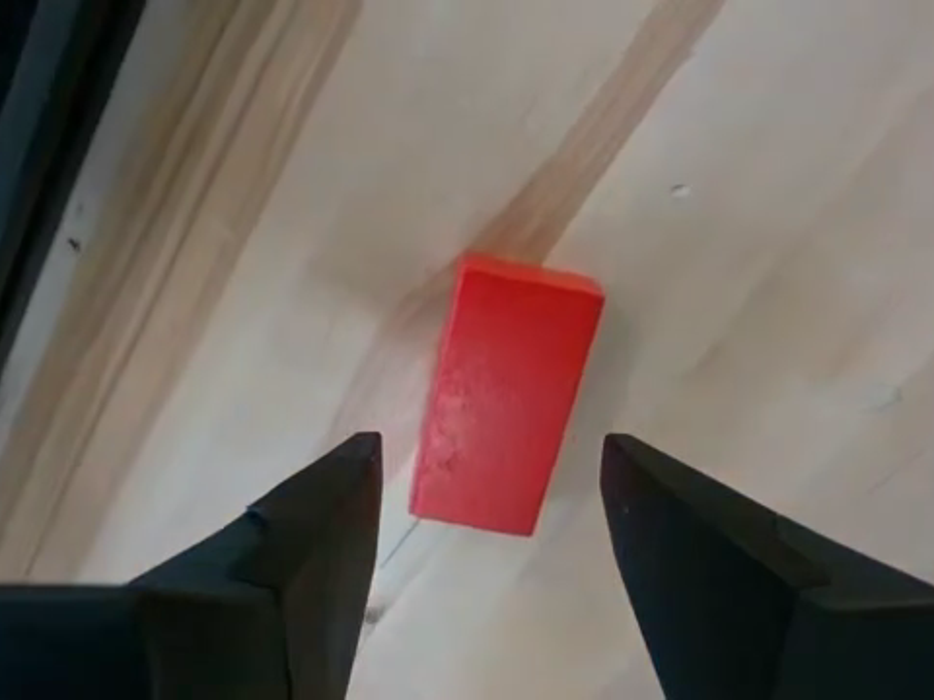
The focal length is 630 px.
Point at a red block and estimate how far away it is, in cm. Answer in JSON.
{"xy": [526, 310], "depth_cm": 12.7}
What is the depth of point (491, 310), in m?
0.13
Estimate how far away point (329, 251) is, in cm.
13.8
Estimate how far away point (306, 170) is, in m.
0.13
